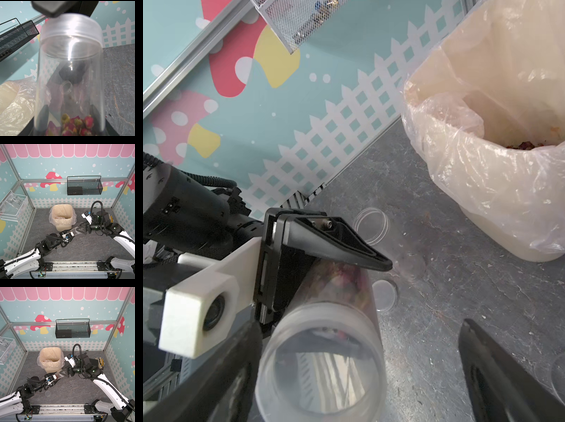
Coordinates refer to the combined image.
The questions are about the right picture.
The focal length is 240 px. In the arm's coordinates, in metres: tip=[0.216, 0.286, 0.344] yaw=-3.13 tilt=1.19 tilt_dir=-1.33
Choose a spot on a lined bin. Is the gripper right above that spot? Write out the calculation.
Lined bin: pixel (540, 183)
Going straight down, the gripper lands at: (365, 340)
Offset right in the picture ~ 0.101 m
Offset up in the picture ~ 0.097 m
Picture right, in the arm's axes = (cos(yaw), sin(yaw)) = (cos(-3.13), sin(-3.13)) = (-1.000, -0.012)
Picture up, in the arm's axes = (-sin(yaw), cos(yaw)) = (0.012, -1.000)
Move = offset right * picture right + offset up * picture up = 0.101 * (-1.000, -0.012) + 0.097 * (0.012, -1.000) = (-0.100, -0.098) m
New position = tip + move = (0.216, 0.286) + (-0.100, -0.098) = (0.116, 0.188) m
Distance to move = sqrt((-0.100)**2 + (-0.098)**2) = 0.140 m
Lined up (within 0.02 m)? 0.140 >= 0.02, so no
